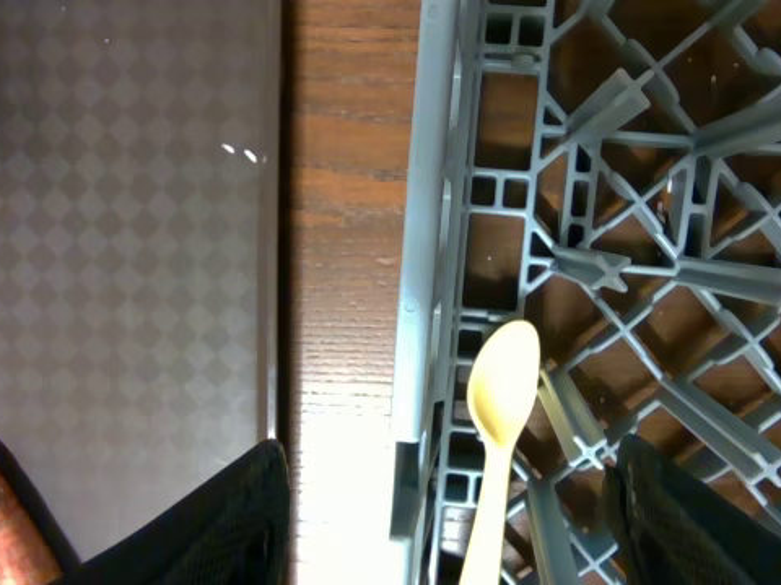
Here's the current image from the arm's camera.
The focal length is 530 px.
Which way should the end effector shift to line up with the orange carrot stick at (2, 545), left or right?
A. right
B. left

B.

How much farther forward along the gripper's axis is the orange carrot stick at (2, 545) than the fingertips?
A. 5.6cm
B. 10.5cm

B.

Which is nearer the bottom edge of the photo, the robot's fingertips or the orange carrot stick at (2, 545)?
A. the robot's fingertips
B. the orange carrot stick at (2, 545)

B.

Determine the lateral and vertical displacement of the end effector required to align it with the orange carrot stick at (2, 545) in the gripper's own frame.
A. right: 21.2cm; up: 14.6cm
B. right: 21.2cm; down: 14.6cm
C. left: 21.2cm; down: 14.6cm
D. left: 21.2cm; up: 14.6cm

C.

